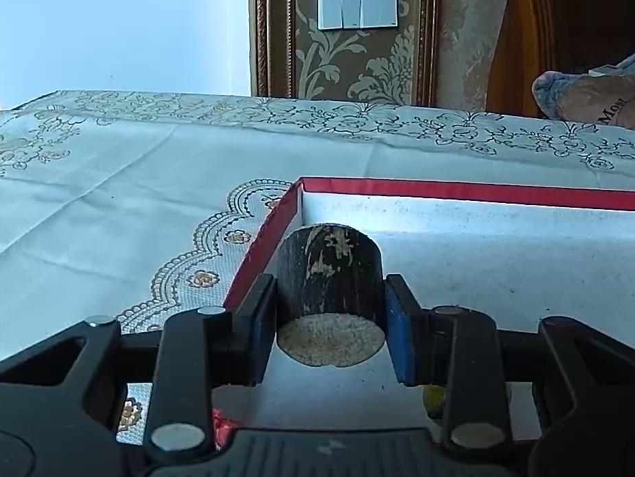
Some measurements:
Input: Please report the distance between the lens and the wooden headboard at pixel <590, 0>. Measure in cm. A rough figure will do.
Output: 121 cm.
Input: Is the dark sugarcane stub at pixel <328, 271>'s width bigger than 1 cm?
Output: yes
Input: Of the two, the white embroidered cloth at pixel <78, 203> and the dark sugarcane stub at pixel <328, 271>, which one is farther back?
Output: The farther one is the white embroidered cloth.
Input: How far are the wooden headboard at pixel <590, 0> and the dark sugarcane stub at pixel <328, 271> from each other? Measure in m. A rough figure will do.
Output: It comes to 1.37 m.
